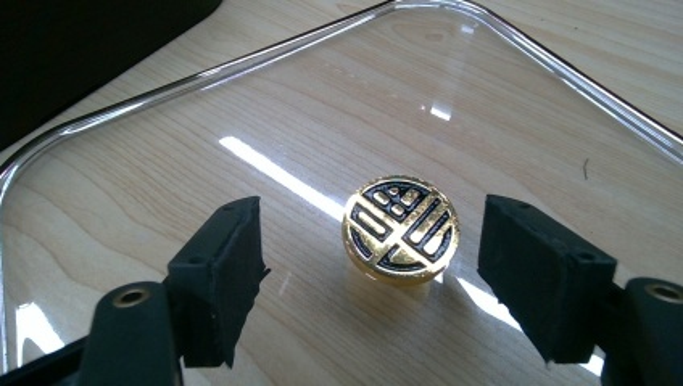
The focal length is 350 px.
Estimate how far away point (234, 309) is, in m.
0.072
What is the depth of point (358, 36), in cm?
19.0
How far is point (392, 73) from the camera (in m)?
0.174
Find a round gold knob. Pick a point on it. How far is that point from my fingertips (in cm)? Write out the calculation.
Where the fingertips would meet: at (368, 213), depth ≈ 11.2 cm
Round gold knob: at (400, 222), depth ≈ 9.8 cm
Forward = object depth − fingertip depth = 9.8 − 11.2 = -1.4 cm
Right of the fingertips ≈ 0.8 cm
Down from the fingertips ≈ 0.2 cm
Straight-line distance = √(forward² + right² + down²) = √((-1.4)² + 0.8² + 0.2²) = 1.6 cm
